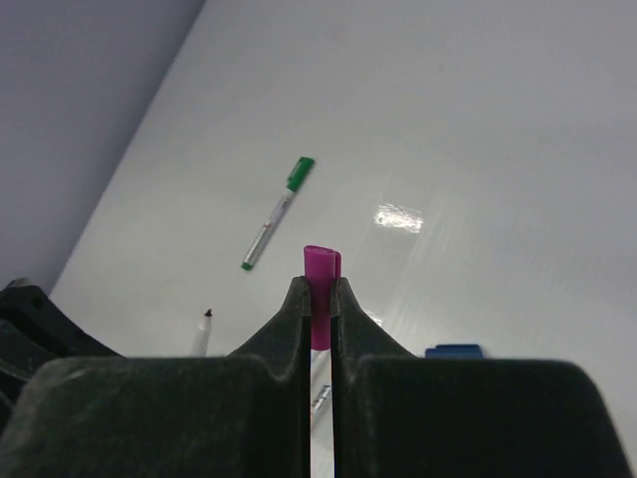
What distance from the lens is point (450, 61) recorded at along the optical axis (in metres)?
0.38

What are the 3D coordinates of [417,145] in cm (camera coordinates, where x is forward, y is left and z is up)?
(36.8, -8.7, 9.3)

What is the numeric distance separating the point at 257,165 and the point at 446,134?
23.2 centimetres

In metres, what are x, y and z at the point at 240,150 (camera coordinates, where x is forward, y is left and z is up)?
(0.512, 0.111, 0.122)

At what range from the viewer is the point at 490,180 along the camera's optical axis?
12.53 inches

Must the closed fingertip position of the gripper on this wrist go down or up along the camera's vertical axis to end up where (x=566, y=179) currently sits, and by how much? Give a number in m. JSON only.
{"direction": "up", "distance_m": 0.064}

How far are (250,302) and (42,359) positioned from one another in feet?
0.70

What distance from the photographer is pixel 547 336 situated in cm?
26.0

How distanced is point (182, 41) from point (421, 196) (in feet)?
2.10

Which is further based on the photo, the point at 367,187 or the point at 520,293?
the point at 367,187

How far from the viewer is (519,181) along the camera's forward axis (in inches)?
12.02

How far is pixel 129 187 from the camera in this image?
0.64m

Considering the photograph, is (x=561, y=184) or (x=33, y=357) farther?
(x=561, y=184)

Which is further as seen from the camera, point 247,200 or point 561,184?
point 247,200

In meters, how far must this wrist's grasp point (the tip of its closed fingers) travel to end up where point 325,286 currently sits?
0.02

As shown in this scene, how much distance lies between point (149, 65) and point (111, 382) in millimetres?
821

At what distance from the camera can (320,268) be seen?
0.14m

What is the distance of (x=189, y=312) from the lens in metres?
0.46

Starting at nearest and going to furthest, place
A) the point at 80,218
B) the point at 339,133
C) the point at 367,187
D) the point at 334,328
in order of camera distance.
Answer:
the point at 334,328, the point at 367,187, the point at 339,133, the point at 80,218

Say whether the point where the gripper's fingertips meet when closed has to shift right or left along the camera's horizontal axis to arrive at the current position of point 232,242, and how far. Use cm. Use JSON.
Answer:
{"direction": "left", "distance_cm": 10.7}

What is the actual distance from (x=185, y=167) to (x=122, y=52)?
0.950ft

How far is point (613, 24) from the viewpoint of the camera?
1.011ft

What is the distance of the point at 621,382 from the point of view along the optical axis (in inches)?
9.11

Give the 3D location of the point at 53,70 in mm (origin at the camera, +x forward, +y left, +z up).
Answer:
(608, 429, 274)

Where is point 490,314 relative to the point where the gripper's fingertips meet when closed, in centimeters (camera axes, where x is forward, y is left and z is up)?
(13.4, -12.1, -3.5)

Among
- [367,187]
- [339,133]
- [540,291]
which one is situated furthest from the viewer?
[339,133]

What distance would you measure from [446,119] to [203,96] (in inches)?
16.22
